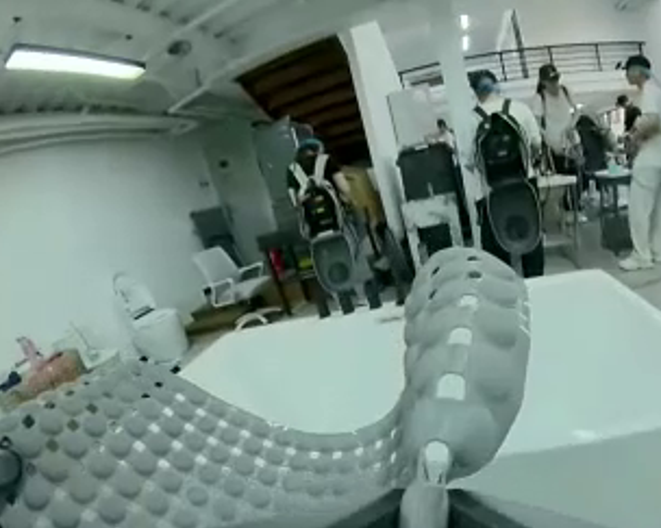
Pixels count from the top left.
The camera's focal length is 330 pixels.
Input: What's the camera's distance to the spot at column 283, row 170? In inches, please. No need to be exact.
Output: around 146 in
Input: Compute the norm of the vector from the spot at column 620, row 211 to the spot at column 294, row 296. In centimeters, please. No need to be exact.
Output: around 353 cm
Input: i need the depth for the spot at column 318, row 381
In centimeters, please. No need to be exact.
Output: around 112 cm
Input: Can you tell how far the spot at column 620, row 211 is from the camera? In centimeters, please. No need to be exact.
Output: around 238 cm
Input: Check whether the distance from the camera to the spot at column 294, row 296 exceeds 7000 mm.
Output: no
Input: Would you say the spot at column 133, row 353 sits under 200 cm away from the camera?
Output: no
